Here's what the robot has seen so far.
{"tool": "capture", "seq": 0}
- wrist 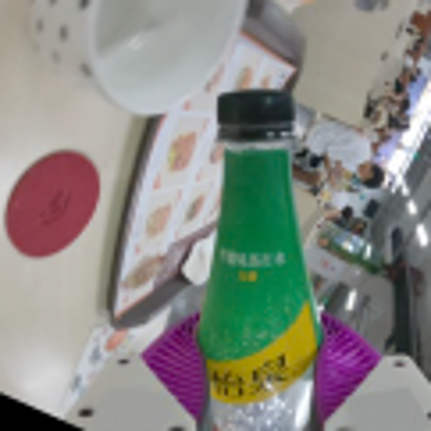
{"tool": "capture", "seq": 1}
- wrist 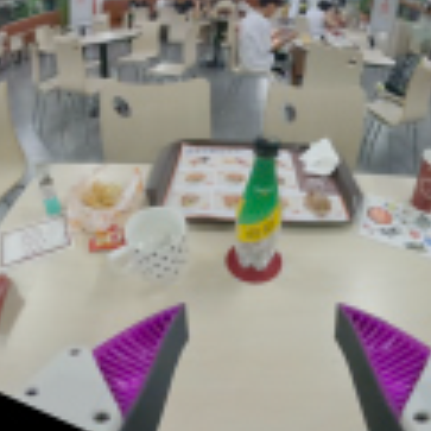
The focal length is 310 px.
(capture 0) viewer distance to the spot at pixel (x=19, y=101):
14.0 cm.
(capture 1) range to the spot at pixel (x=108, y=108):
85.8 cm.
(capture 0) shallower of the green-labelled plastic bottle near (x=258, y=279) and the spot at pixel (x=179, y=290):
The green-labelled plastic bottle near (x=258, y=279).
